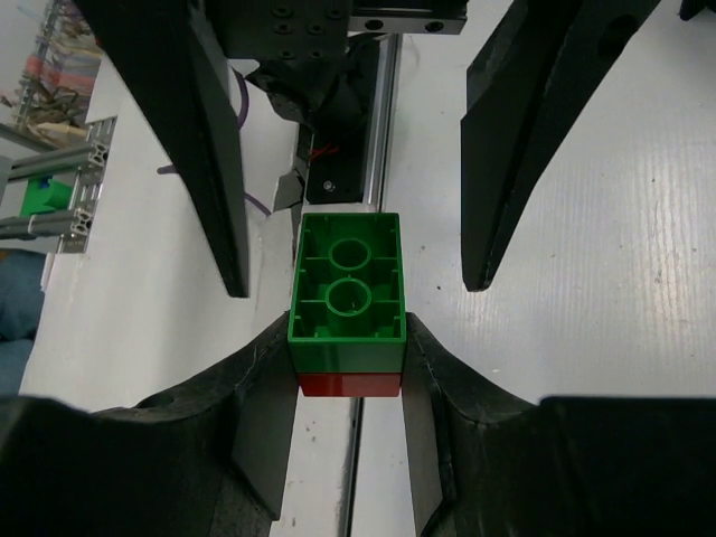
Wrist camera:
Between the green lego located at (347, 293) and the red lego located at (349, 384), how far is it? Give it in centimetres. Leave out the unit.
3
dist the spot at (567, 324) to the spot at (57, 355)? Give it in centimetres. Leave out the unit.
72
depth check: the spot at (97, 170) vs the spot at (272, 37), which is farther
spot at (97, 170)
For the green lego located at (347, 293) and the spot at (681, 124), which is farther from the camera?
spot at (681, 124)
